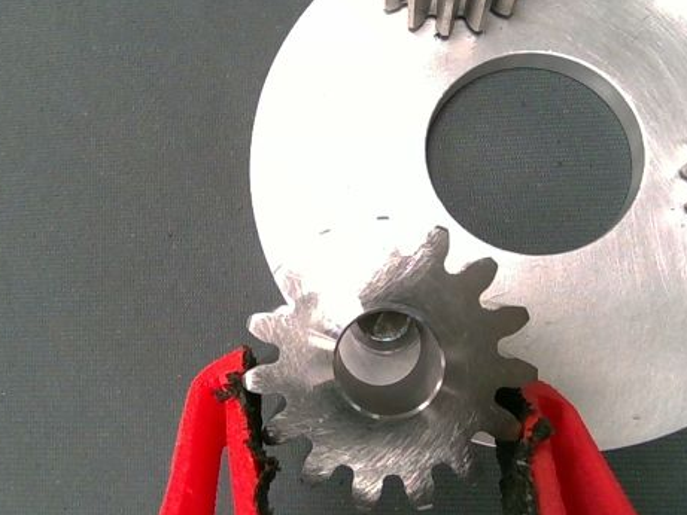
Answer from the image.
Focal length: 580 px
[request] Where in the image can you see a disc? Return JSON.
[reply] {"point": [578, 277]}
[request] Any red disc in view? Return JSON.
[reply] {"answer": false}
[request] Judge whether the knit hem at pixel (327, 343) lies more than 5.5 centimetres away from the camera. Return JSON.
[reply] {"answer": null}
